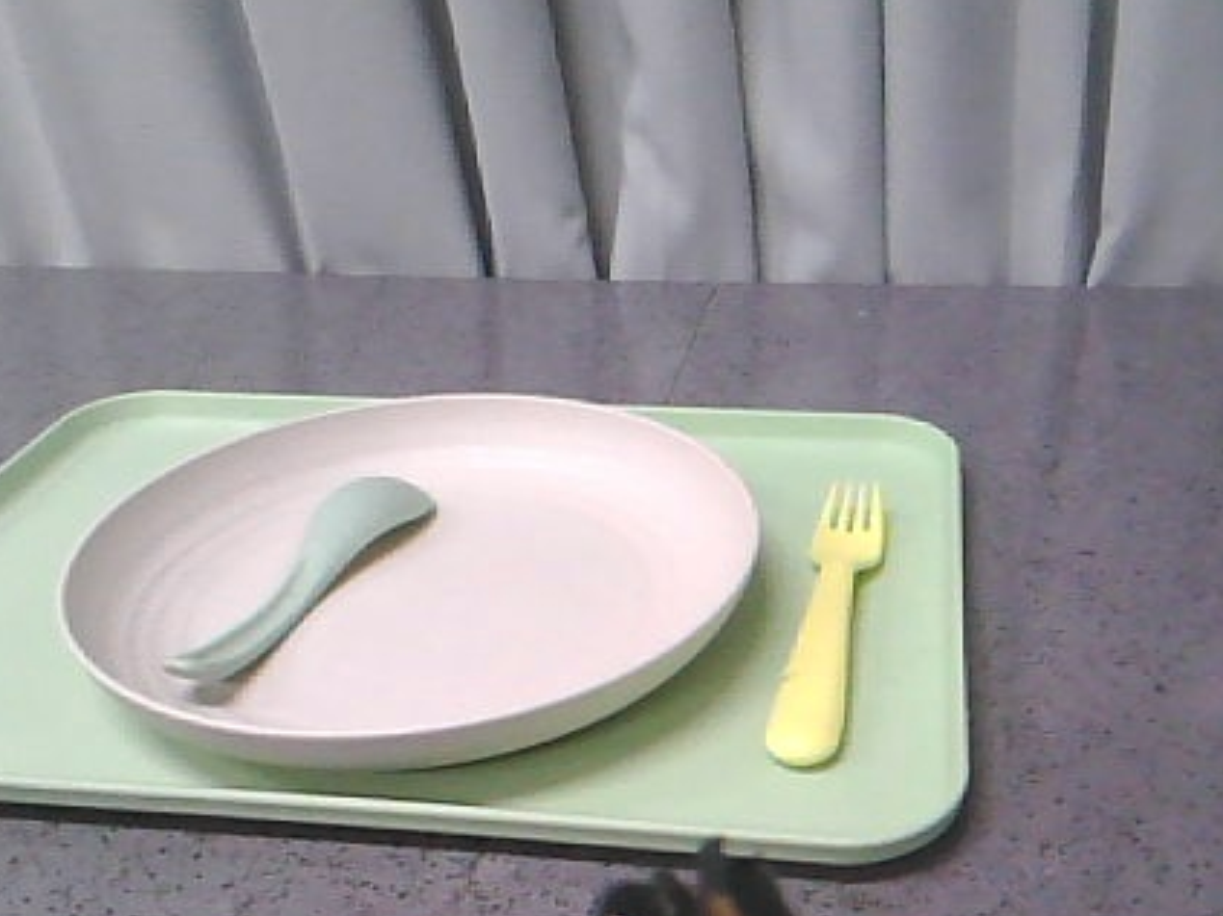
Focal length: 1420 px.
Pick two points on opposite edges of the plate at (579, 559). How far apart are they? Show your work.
Actual size ≈ 21.9 cm
Edge pixels: (61, 614), (755, 551)
Apparent size = √((755 - 61)² + (614 - 551)²) = 697 px
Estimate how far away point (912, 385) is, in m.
0.645
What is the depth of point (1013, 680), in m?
0.445
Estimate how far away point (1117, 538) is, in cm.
51.9
